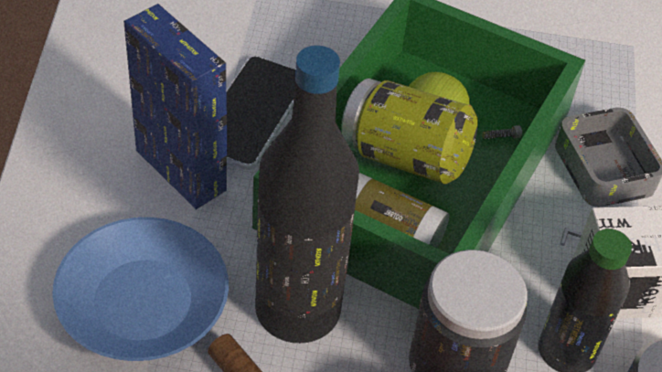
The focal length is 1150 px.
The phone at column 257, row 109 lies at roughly 45 in from the camera.
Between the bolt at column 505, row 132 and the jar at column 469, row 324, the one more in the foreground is the jar.
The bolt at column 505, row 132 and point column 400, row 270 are 9 in apart.
